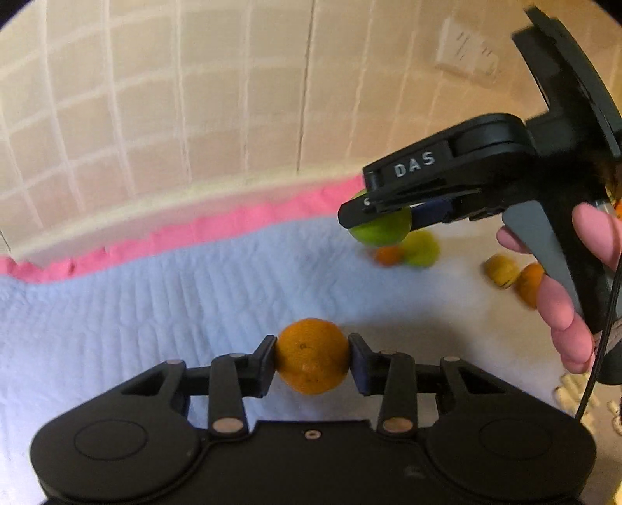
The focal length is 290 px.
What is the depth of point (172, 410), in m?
0.061
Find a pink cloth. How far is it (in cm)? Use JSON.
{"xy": [325, 200], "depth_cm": 38.3}
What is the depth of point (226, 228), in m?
0.329
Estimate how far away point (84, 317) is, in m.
0.202
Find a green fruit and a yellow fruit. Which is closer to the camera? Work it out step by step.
Green fruit: pixel (422, 249), depth ~ 30.5 cm
Yellow fruit: pixel (311, 349), depth ~ 12.6 cm
Compare the depths: 12.6 < 30.5
Answer: yellow fruit
